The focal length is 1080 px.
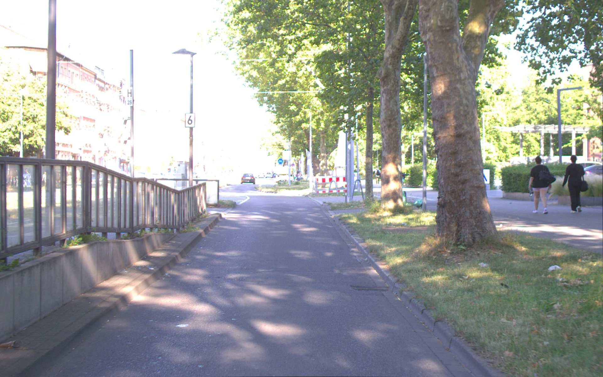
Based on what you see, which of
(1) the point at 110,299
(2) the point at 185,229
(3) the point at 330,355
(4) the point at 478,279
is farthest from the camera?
(2) the point at 185,229

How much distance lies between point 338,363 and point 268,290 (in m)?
5.41

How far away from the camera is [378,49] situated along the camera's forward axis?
1475 inches

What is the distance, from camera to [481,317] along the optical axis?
34.7ft

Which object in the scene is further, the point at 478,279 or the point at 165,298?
the point at 478,279

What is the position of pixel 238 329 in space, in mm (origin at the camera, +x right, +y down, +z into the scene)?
(-606, 1434, 10753)

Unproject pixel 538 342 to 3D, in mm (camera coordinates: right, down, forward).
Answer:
(1971, 1295, 8872)

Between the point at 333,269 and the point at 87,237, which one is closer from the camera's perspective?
the point at 87,237

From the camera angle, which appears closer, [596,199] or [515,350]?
[515,350]

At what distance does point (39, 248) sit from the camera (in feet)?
33.0

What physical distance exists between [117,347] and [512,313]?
389cm

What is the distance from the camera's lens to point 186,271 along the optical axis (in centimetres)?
1658

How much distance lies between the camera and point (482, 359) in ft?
28.7

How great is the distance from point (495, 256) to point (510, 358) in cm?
782

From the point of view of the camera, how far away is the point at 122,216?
49.3 ft

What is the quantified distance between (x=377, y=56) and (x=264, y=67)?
30778 mm

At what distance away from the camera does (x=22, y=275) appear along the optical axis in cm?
896

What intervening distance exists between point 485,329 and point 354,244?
12933 millimetres

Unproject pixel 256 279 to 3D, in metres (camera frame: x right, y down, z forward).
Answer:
(-0.63, 1.37, 15.67)

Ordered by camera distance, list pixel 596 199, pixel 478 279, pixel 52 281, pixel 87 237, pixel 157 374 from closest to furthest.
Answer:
pixel 157 374 → pixel 52 281 → pixel 87 237 → pixel 478 279 → pixel 596 199

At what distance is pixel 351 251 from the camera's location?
21.0 meters

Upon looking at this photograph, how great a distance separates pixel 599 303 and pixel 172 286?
603 centimetres

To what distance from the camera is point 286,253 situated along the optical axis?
2032 cm
